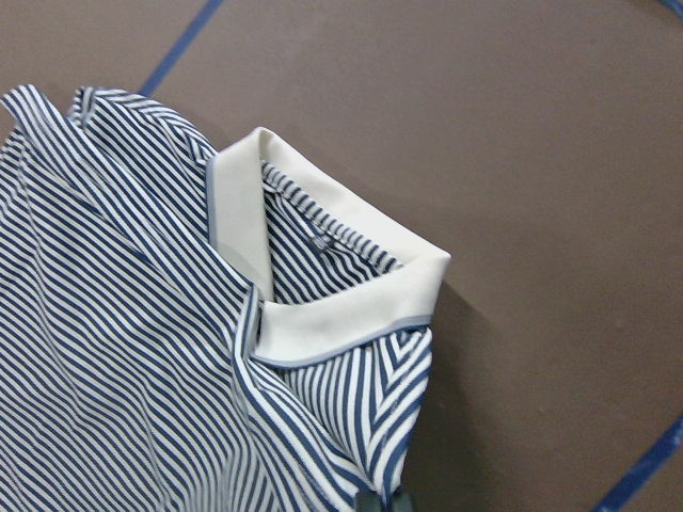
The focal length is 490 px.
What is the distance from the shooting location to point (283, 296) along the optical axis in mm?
281

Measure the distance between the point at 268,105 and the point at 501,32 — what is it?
15.5cm

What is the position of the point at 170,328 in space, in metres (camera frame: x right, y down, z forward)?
(-0.100, 0.043, 0.287)

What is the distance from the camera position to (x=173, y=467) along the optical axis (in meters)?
0.282

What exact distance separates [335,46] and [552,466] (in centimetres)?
29.1

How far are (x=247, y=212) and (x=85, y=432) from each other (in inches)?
6.69

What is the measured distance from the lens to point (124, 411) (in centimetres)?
29.3

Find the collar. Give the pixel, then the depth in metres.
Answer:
(352, 309), 0.246 metres

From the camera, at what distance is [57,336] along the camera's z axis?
30.6cm

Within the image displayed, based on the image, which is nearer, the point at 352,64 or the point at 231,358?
the point at 231,358

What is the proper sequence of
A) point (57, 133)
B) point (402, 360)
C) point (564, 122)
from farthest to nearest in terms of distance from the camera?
point (57, 133)
point (564, 122)
point (402, 360)

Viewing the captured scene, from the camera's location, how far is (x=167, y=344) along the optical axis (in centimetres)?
28.6

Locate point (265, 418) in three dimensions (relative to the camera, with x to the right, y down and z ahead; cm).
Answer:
(-3.6, 7.7, 23.0)

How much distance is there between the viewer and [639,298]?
28.1cm

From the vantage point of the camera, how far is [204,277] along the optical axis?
28.1 cm

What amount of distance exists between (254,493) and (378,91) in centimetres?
24.6

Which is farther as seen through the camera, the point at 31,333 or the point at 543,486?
the point at 31,333

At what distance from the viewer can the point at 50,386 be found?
12.18 inches
